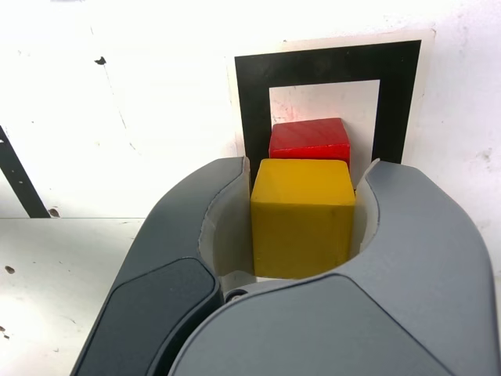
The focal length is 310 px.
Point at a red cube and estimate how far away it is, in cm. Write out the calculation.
Location: (311, 140)
Endpoints: (271, 133), (350, 144)
Size in the image = √((350 - 271)² + (144 - 133)²) = 80 px
Real size ≈ 4.4 cm
Distance from the camera = focal length × real size / size in the image = 310 × 4.4 / 80 = 17.1 cm
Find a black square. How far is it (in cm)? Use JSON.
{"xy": [329, 64], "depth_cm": 16.6}
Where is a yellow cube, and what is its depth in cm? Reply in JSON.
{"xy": [304, 215], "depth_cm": 11.9}
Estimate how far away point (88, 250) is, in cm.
26.6
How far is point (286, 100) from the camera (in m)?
0.178
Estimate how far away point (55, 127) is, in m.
0.206
